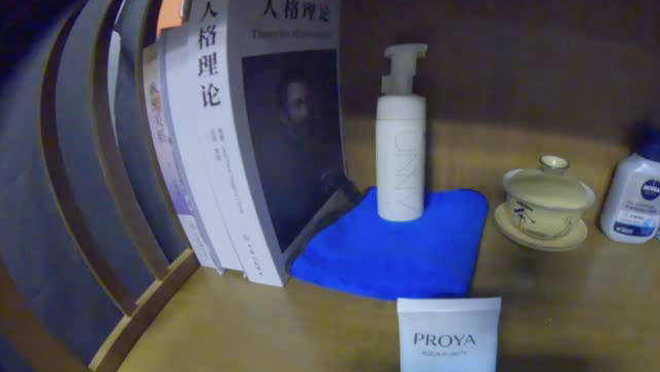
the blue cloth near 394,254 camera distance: 8.5 in
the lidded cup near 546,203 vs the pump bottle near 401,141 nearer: the lidded cup
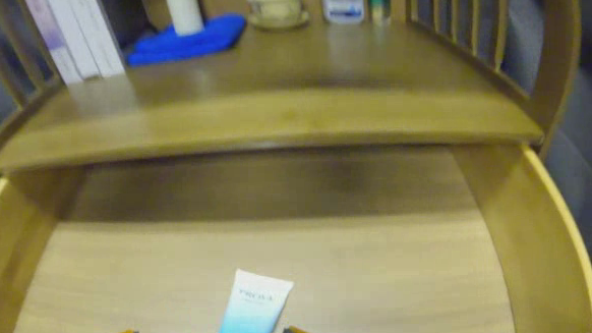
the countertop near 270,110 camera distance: 9.1 in
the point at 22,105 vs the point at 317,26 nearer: the point at 22,105
